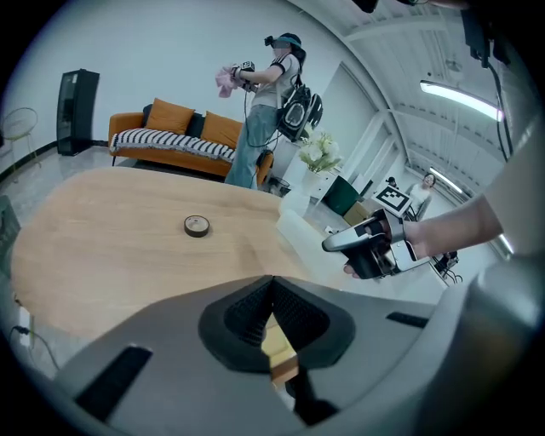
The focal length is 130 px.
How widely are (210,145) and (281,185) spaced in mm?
1004

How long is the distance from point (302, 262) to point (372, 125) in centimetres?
369.4

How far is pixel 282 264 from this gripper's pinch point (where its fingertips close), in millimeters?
215

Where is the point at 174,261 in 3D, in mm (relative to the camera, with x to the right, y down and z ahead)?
(-179, 86, 198)

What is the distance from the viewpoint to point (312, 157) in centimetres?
34.2

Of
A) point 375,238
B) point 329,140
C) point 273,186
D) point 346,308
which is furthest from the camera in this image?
point 273,186

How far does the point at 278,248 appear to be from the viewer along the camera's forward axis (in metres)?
0.354

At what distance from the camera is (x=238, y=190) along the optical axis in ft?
1.685

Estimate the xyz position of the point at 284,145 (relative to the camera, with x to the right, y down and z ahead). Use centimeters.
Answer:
(19.2, -104.4, 177.1)

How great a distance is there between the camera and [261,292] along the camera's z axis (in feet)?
0.284

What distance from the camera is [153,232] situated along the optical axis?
21.5 cm

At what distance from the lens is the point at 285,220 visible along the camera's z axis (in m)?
0.284

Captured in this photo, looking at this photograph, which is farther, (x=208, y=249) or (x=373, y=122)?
(x=373, y=122)

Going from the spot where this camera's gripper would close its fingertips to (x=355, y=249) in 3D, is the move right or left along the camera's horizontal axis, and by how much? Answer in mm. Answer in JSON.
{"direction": "right", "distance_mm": 143}

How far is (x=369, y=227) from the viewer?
0.615ft

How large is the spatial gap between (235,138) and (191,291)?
168.9 centimetres

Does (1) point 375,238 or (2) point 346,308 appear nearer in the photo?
(2) point 346,308

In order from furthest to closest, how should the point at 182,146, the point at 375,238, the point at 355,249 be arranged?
the point at 182,146 → the point at 355,249 → the point at 375,238

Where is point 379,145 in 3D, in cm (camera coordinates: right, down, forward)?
(300.0, -196.4, 271.0)

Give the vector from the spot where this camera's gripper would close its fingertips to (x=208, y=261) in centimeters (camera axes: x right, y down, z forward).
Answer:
(-13.5, 3.8, 12.4)

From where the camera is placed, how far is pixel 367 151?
8.927ft

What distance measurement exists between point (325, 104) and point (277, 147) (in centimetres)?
121.8

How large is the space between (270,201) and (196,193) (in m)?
0.300

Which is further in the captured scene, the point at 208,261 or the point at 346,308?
the point at 208,261

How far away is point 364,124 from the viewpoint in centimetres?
221.2

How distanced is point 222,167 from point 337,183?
7.425 feet

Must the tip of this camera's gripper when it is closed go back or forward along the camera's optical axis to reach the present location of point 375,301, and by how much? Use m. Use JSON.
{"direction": "back", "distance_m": 0.060}
